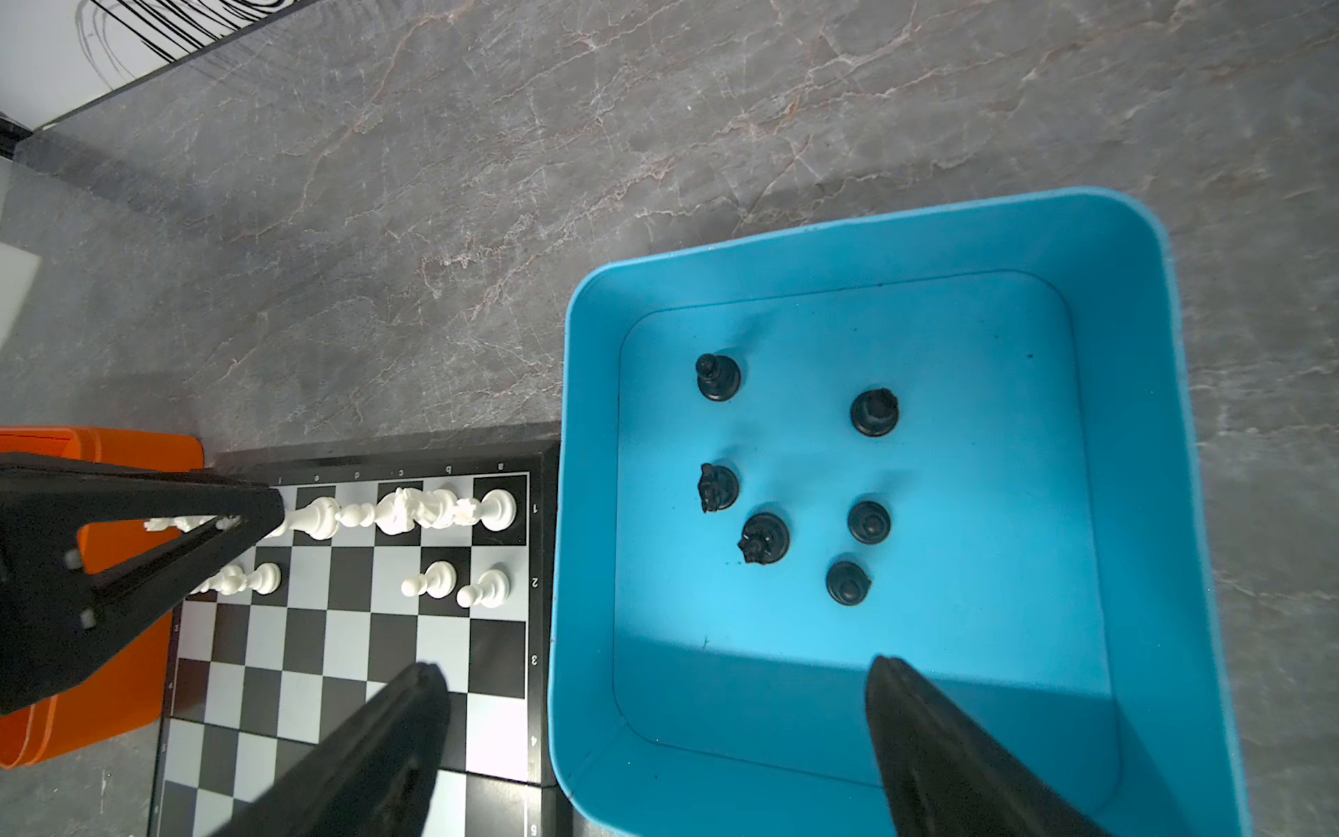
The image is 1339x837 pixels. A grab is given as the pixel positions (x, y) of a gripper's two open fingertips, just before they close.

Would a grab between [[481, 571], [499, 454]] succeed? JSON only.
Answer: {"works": true}

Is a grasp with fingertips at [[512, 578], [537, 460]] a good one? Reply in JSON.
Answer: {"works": false, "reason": "slips"}

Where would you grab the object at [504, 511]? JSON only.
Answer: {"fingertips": [[487, 478], [507, 540]]}

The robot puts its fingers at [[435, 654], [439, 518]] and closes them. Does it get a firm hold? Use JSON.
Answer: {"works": false, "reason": "blocked"}

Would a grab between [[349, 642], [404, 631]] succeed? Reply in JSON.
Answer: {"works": false, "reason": "misses"}

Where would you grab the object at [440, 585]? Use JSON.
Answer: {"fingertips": [[404, 573], [474, 584]]}

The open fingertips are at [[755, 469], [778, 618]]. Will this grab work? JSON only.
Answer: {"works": true}

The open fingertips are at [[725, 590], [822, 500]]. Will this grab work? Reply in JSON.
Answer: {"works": true}

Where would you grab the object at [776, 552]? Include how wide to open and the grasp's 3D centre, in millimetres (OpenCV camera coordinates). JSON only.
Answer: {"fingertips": [[729, 559], [805, 515]], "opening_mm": 35, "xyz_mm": [46, 47, 190]}

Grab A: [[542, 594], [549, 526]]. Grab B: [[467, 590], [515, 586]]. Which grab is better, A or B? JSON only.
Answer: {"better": "B", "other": "misses"}

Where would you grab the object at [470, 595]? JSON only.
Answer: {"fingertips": [[490, 548], [494, 632]]}

